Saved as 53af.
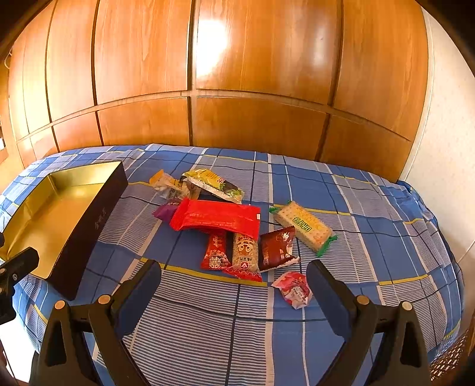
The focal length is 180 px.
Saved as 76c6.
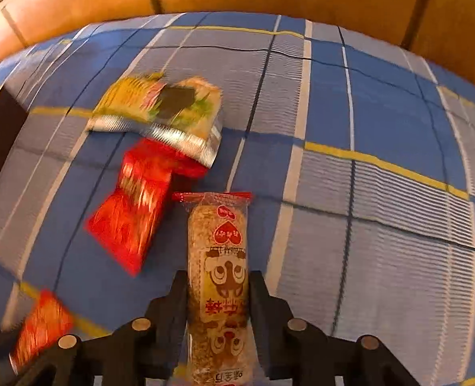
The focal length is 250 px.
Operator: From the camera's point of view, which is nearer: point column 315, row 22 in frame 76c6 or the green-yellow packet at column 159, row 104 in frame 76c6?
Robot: The green-yellow packet at column 159, row 104 in frame 76c6.
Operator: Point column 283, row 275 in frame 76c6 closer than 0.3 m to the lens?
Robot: yes
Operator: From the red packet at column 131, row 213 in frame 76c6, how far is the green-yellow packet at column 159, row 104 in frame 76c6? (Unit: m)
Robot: They're about 0.073 m apart.
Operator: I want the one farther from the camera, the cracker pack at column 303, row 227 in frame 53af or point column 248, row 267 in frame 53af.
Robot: The cracker pack at column 303, row 227 in frame 53af, by depth.
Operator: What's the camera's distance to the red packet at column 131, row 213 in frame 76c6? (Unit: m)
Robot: 0.128 m from the camera.
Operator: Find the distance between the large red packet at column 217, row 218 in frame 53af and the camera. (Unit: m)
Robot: Around 0.219 m.
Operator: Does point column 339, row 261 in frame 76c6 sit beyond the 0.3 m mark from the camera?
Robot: no
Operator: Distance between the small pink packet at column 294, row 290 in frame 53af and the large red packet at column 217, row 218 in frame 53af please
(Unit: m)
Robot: That's roughly 0.121 m.
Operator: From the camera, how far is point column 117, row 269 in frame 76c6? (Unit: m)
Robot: It's 0.129 m away.
